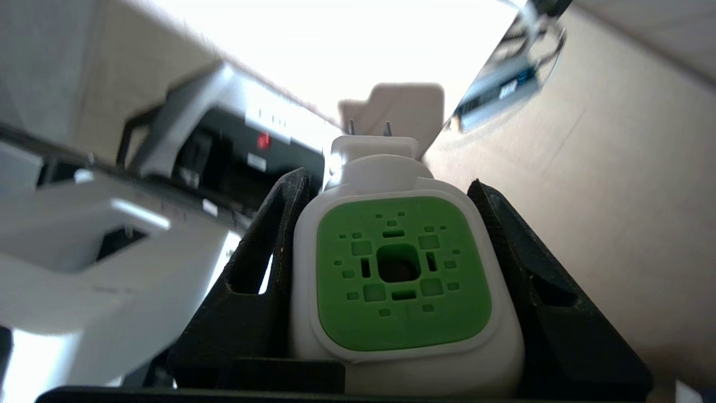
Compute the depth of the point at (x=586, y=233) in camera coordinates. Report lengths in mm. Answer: About 1035 millimeters.
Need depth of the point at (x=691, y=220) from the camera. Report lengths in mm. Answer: About 986 millimeters.
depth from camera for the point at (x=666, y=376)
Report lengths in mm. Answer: About 1130 millimeters.
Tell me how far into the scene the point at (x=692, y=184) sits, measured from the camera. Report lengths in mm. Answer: About 958 millimeters.
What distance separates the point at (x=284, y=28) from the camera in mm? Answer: About 225 millimeters.
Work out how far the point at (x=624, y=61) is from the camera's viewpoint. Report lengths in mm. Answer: About 897 millimeters.
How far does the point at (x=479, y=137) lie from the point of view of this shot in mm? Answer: About 997 millimeters.
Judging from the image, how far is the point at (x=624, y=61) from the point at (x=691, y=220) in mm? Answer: About 481 millimeters.
